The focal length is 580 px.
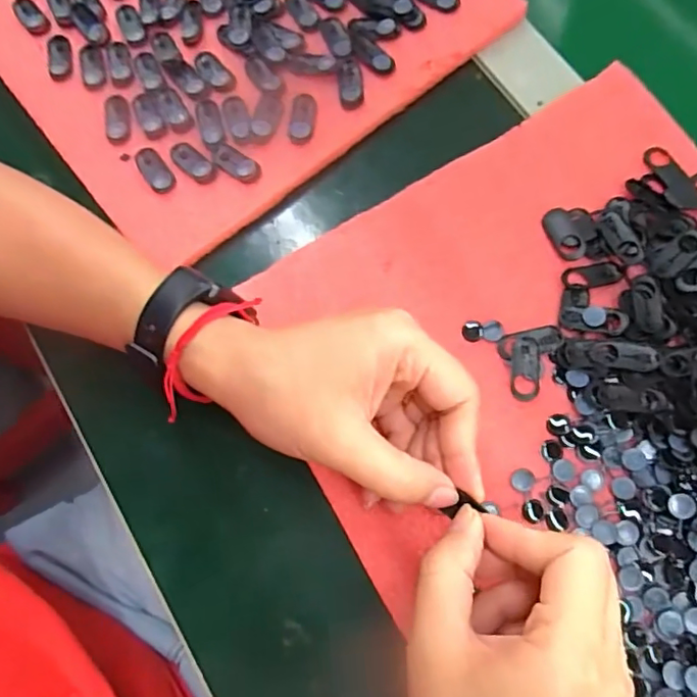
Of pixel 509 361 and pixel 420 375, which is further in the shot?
pixel 509 361

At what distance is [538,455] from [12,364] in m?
0.84

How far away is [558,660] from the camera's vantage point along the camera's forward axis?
0.572 ft

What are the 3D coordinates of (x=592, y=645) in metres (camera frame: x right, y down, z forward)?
(0.078, 0.095, 0.176)

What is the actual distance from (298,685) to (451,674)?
99 mm

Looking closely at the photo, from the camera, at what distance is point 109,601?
42.0 cm

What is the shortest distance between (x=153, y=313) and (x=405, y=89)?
0.652ft

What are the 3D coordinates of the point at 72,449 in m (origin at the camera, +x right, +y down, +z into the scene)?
(-0.447, 0.167, 0.973)

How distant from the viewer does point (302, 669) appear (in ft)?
0.85

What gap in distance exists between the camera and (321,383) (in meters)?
0.23

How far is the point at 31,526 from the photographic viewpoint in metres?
0.47

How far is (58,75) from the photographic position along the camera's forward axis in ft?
1.23

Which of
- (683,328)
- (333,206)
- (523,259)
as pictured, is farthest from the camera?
(333,206)

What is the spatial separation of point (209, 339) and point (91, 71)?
0.23m

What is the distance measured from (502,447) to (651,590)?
0.09 metres

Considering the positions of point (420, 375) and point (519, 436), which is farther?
point (519, 436)

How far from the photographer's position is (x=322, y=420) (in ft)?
0.73

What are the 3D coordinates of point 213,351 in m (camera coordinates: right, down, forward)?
(-0.054, 0.002, 0.241)

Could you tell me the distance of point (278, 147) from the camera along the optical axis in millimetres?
339

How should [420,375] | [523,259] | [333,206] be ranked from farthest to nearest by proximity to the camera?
1. [333,206]
2. [523,259]
3. [420,375]

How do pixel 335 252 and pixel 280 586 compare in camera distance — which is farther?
pixel 335 252

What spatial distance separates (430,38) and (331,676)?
13.74 inches

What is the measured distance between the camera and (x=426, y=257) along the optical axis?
1.017ft
